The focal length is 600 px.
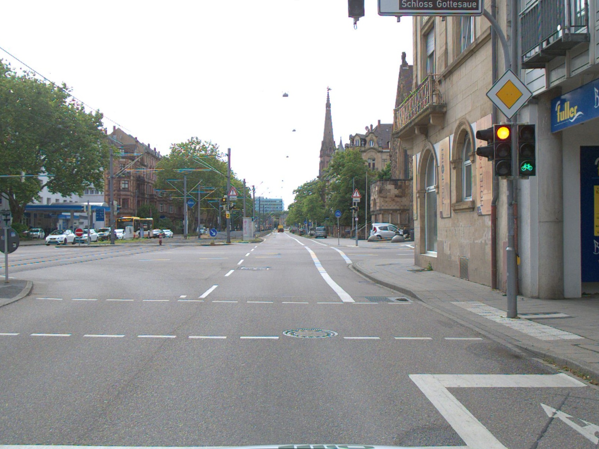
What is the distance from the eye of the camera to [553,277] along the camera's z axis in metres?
12.2

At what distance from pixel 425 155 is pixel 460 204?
474cm

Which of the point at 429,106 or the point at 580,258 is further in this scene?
the point at 429,106

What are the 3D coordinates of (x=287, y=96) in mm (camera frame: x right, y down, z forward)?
(-732, -7482, 37035)

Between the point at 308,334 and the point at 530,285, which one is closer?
the point at 308,334

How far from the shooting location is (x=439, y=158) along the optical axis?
18.4 metres

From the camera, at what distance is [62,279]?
657 inches

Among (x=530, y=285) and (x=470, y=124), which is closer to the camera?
(x=530, y=285)

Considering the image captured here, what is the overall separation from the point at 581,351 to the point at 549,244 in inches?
220

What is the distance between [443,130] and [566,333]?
1058cm

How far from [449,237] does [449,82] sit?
4251mm

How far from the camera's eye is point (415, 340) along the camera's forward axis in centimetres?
799

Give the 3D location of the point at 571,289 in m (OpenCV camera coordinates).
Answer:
(5.52, 1.26, 12.34)

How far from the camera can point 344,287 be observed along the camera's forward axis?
1585cm

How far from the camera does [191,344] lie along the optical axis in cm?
762

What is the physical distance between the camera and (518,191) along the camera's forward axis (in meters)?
12.8

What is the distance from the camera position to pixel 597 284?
41.9 ft

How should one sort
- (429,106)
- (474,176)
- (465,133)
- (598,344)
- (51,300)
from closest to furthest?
(598,344) < (51,300) < (474,176) < (465,133) < (429,106)

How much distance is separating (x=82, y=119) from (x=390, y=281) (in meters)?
68.7

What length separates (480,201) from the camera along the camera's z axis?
14802 mm

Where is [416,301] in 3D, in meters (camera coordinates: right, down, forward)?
(2.38, 1.50, 12.38)

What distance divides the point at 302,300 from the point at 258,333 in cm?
413

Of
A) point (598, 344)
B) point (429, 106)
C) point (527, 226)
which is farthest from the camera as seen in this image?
point (429, 106)
